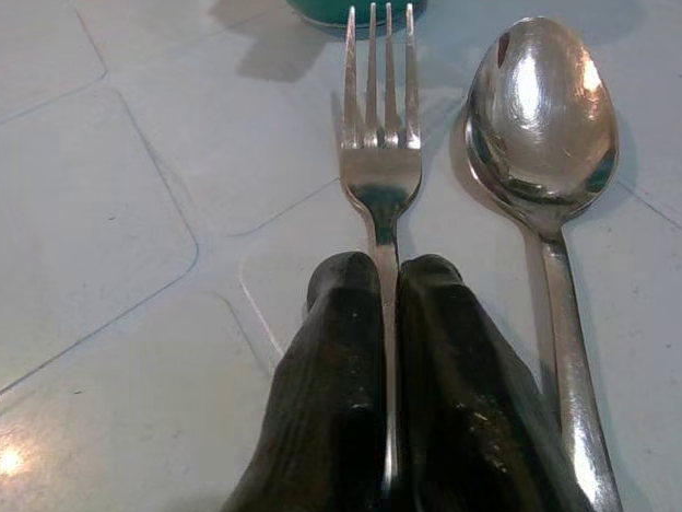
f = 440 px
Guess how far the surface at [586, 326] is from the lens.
10.3 cm.
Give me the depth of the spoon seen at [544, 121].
11.8 cm.
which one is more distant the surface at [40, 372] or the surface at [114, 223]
The surface at [114, 223].
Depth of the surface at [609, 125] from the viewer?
11.7 cm.
